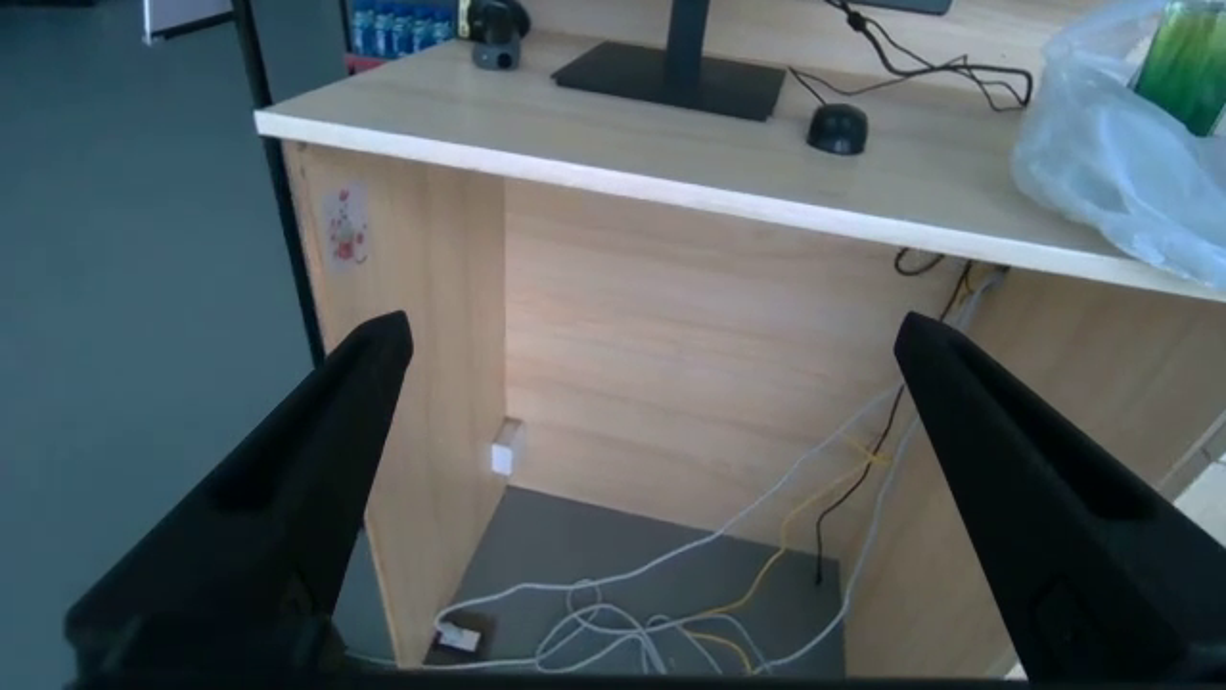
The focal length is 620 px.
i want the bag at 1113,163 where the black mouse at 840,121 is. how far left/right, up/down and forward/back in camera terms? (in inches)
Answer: 5.2 to the left, 3.0 up, 5.3 forward
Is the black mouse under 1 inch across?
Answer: No.
